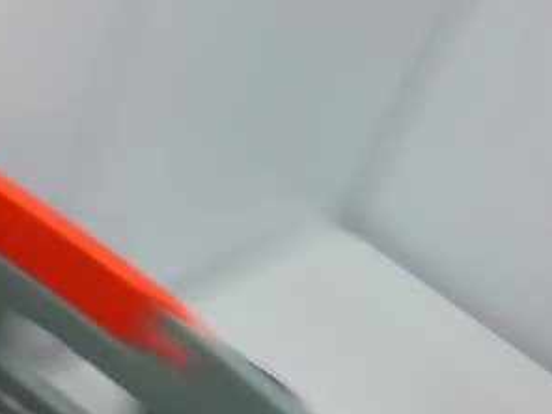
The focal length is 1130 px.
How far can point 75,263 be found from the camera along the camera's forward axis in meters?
0.384

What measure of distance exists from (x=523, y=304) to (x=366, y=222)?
0.427ft

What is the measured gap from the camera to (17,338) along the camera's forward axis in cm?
40.3

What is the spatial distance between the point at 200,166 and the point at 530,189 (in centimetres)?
29.2

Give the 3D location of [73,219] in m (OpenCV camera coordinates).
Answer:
(-0.099, 0.006, 0.549)

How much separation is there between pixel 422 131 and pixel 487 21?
9.2 centimetres

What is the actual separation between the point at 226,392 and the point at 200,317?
0.349 metres

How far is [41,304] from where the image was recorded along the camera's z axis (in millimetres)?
394

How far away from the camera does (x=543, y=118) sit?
80.3 cm

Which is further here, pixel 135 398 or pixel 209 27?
pixel 209 27

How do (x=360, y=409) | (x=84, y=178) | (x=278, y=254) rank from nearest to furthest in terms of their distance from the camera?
(x=84, y=178)
(x=360, y=409)
(x=278, y=254)

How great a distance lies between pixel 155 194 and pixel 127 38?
0.124m

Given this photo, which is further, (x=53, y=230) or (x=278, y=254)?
(x=278, y=254)

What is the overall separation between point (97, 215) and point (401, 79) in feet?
1.002

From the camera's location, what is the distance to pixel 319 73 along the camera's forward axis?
681mm

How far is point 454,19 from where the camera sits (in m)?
0.801

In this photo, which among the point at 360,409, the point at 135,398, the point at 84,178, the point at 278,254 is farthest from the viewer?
the point at 278,254

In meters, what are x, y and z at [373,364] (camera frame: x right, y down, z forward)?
(0.064, 0.104, 0.751)

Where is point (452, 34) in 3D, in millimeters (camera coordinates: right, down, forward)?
(121, -119, 810)

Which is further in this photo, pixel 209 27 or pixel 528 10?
pixel 528 10

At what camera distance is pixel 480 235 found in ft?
2.777

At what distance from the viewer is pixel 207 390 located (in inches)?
14.53

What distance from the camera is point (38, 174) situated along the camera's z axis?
1.641 ft
